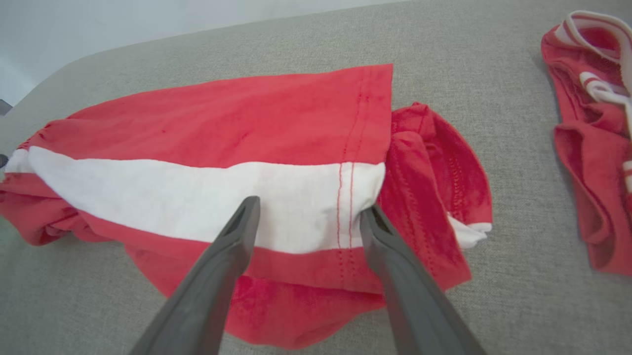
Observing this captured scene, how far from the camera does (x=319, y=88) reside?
14.8cm

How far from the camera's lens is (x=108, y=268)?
177 millimetres

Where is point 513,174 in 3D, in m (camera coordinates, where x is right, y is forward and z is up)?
(0.112, 0.136, 0.012)

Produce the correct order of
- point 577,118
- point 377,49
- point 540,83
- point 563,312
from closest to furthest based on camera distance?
point 563,312 → point 577,118 → point 540,83 → point 377,49

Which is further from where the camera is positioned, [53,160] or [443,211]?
[53,160]

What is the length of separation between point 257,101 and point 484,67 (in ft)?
0.57

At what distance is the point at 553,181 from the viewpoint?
0.423 feet

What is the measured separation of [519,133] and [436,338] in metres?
0.15

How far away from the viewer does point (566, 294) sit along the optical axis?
0.352 ft

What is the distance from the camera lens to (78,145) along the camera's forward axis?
16.3cm

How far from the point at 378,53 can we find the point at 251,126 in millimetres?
155

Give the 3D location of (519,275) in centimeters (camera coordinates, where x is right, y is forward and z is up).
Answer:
(9.9, 11.5, -3.9)

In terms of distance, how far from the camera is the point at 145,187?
128mm

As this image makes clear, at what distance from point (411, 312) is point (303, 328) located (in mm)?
65

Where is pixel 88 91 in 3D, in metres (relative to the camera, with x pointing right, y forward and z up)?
(-0.343, 0.351, 0.156)

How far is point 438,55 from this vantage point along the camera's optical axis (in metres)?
0.20

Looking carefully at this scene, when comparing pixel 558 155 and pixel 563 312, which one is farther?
pixel 558 155

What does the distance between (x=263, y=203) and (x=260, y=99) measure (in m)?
0.07

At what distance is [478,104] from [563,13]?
148mm

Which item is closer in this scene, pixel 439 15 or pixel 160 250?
pixel 160 250

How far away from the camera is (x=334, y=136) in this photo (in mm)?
118

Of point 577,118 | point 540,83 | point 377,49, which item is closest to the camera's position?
point 577,118

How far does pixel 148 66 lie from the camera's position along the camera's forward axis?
1.120 feet
